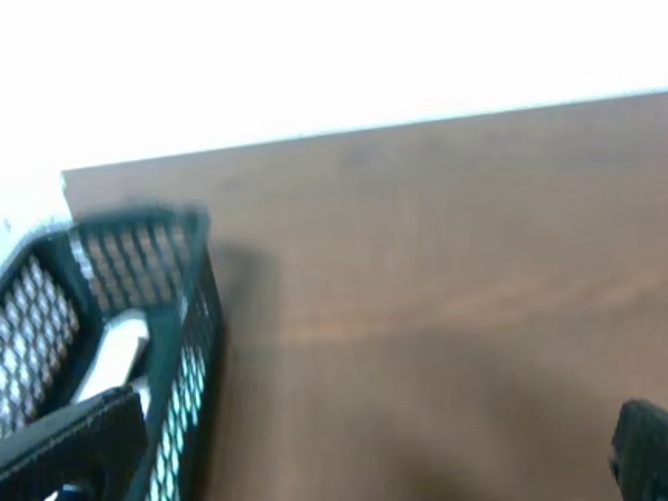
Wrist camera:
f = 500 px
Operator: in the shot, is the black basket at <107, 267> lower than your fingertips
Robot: no
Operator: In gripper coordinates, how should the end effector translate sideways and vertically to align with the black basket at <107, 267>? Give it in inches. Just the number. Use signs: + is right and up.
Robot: [-7.7, -3.5]
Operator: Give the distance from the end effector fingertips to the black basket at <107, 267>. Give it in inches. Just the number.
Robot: 12.9
